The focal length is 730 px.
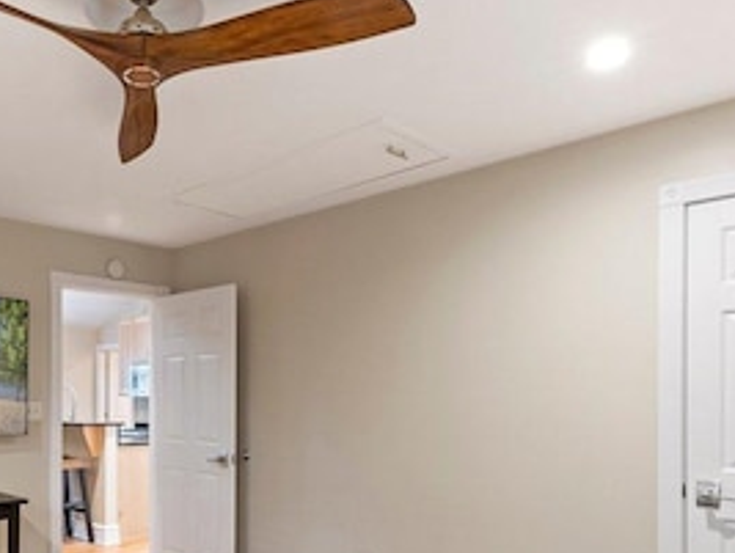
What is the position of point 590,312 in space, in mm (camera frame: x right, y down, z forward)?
(875, 190, 3327)

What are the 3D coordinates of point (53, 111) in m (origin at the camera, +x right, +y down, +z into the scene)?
(-1.20, -0.62, 2.72)

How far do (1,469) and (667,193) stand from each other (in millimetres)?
3546

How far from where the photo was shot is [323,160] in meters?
3.49

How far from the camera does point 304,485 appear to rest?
410 cm

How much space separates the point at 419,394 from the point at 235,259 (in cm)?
161

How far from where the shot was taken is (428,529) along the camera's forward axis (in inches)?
141

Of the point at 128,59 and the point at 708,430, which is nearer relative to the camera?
the point at 128,59

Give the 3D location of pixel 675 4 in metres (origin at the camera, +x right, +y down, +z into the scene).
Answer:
(0.80, -0.71, 2.45)

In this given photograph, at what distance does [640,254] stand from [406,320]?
3.59 feet

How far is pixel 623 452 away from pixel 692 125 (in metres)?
1.27

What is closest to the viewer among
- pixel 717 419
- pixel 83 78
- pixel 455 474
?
pixel 83 78

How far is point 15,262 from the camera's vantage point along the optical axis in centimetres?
406

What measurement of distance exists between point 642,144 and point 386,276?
1258 millimetres

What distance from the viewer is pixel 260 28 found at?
6.57ft

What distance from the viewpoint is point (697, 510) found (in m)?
2.98

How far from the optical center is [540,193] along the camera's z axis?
11.6 feet

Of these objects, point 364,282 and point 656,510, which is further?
point 364,282

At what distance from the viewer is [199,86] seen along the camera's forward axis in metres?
2.65

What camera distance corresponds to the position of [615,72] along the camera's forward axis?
2861 mm

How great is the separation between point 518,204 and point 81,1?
2.13 meters

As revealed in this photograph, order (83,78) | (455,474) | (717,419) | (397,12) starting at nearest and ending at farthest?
(397,12)
(83,78)
(717,419)
(455,474)

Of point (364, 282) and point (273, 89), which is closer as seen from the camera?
point (273, 89)
